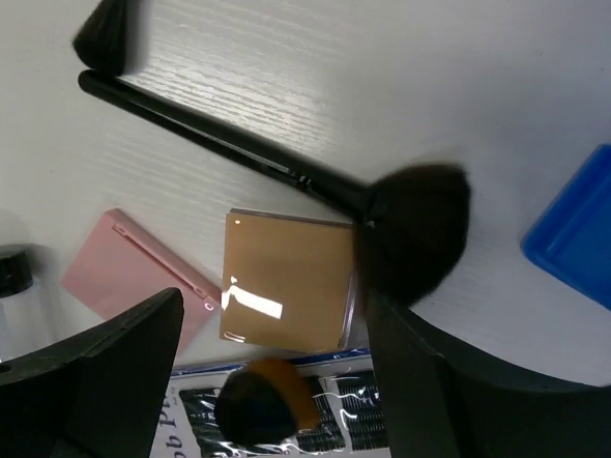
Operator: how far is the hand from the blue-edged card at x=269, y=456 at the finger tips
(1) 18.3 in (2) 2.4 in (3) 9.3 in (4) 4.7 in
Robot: 4
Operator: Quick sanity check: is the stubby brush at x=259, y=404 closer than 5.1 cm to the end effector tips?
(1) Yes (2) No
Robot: 2
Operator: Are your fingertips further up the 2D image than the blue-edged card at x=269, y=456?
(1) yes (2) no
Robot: 1
